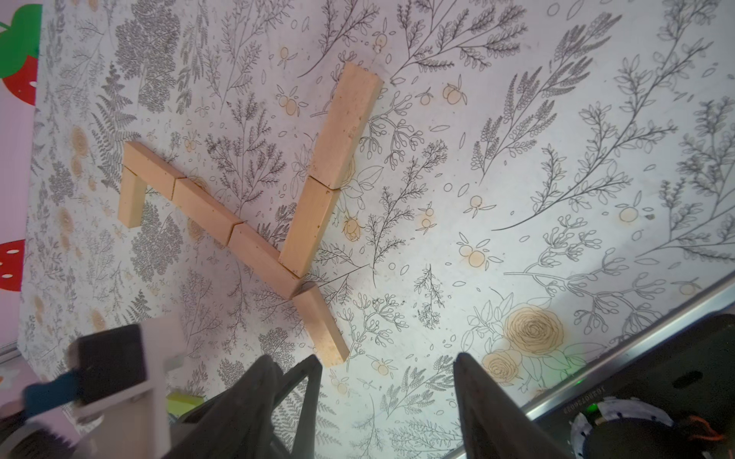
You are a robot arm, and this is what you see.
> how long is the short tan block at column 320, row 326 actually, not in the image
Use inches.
It measures roughly 3.0 inches.
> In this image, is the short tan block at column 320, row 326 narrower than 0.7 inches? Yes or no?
no
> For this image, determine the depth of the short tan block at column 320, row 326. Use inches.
The short tan block at column 320, row 326 sits about 10.1 inches away.
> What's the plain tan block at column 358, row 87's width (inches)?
That'd be about 1.2 inches.
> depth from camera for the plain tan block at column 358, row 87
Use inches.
That's 7.8 inches.
